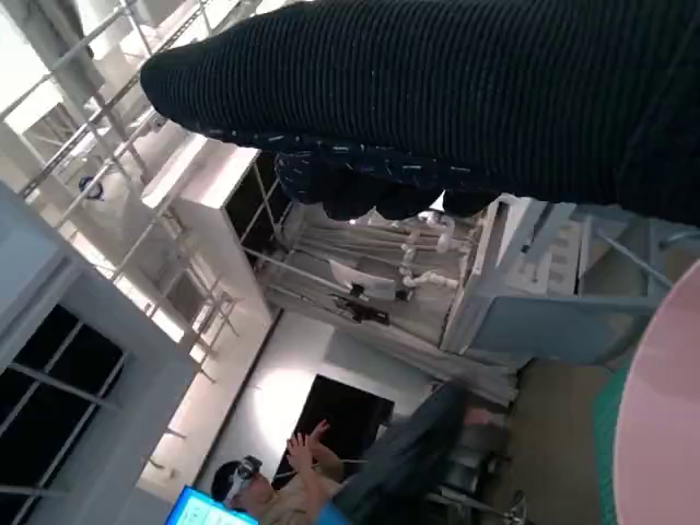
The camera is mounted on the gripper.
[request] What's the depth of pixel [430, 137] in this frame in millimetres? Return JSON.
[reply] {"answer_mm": 75}
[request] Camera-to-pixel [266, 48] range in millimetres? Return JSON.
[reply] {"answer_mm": 80}
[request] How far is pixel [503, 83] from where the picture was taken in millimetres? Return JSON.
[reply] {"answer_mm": 68}
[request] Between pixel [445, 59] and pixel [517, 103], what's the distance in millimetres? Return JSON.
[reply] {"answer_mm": 13}
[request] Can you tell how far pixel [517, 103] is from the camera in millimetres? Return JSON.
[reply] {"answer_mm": 68}
